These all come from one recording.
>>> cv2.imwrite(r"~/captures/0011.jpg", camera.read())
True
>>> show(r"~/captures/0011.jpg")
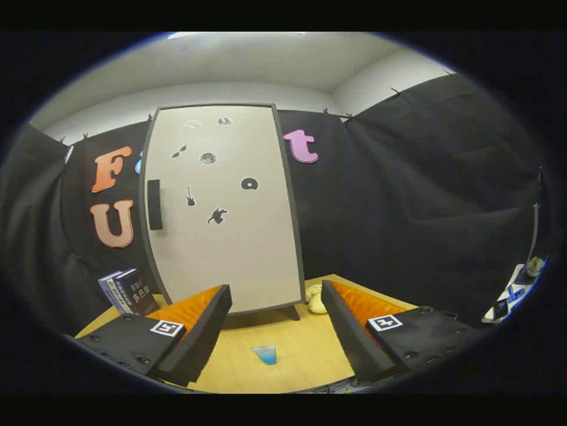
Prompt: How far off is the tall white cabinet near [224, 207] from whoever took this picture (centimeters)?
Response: It's about 46.0 cm away.

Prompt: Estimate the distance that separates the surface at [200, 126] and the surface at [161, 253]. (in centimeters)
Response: 40.7 cm

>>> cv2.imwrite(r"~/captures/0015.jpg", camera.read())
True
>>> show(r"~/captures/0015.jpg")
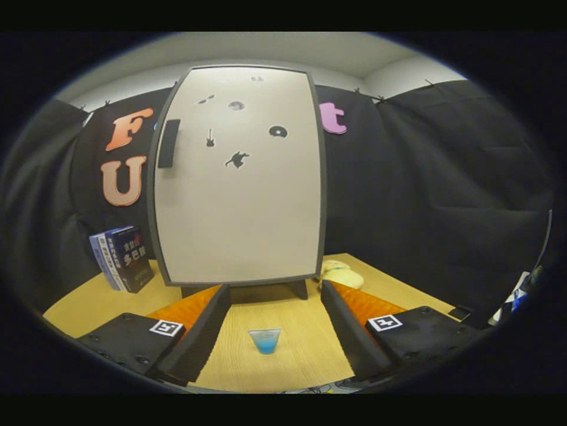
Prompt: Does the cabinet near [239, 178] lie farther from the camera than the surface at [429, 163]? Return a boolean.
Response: False

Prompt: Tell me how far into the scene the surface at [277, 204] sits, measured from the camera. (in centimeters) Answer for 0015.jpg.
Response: 43.6 cm or so.

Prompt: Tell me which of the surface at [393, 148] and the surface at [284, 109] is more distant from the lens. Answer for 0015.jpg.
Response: The surface at [393, 148] is further away.

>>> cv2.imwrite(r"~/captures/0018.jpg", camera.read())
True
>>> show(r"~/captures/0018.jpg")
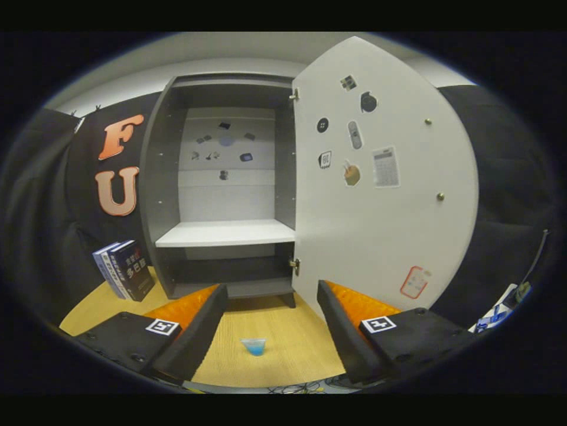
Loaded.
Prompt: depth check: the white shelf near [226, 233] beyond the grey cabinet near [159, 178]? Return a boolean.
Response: True

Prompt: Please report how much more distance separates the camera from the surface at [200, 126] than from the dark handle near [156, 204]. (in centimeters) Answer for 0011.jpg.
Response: The surface at [200, 126] sits 7.2 cm further back.

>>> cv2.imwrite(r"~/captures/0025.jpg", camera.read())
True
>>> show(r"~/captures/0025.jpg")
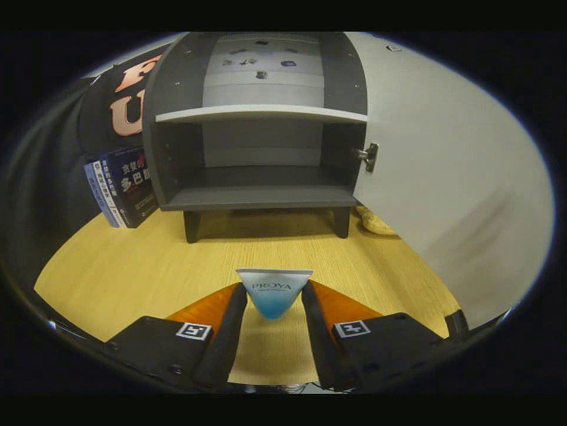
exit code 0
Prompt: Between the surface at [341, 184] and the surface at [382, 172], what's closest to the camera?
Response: Looks like the surface at [382, 172].

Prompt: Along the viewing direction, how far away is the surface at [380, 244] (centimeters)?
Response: I'd say 48.4 cm.

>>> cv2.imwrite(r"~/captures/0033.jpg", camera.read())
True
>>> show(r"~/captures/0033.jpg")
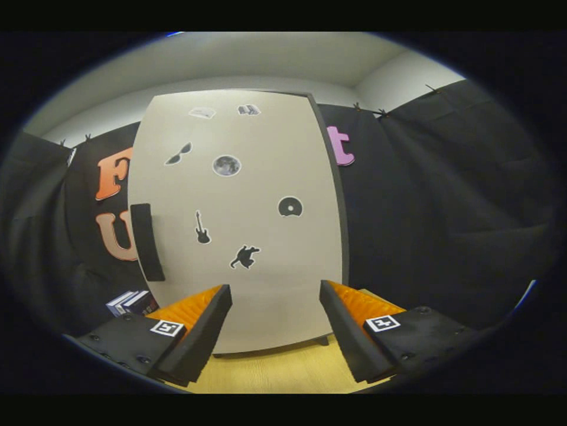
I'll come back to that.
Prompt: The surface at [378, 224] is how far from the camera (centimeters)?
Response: The camera is 97.1 cm from the surface at [378, 224].

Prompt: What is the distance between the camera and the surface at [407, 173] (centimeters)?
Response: Close to 94.4 cm.

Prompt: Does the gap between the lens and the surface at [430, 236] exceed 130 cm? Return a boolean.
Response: False

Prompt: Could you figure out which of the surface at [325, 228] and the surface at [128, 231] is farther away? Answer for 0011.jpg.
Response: the surface at [325, 228]

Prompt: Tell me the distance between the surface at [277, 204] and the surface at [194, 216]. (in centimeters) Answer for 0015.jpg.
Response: Roughly 19.0 cm.

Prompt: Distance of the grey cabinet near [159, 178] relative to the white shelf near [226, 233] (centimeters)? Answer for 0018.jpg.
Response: That's roughly 27.2 cm.

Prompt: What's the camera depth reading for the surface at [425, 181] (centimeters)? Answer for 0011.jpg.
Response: Approximately 86.0 cm.

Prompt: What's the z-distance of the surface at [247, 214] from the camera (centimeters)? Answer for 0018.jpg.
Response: 75.9 cm or so.

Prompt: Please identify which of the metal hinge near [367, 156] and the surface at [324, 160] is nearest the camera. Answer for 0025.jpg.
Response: The nearer one is the metal hinge near [367, 156].

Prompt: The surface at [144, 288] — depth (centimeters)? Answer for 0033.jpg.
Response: 70.4 cm, roughly.

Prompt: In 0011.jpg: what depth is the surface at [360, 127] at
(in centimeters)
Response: 122.3 cm.

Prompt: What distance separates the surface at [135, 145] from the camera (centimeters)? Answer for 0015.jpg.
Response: It's about 71.7 cm away.

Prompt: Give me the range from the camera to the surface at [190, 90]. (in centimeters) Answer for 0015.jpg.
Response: 35.7 cm.

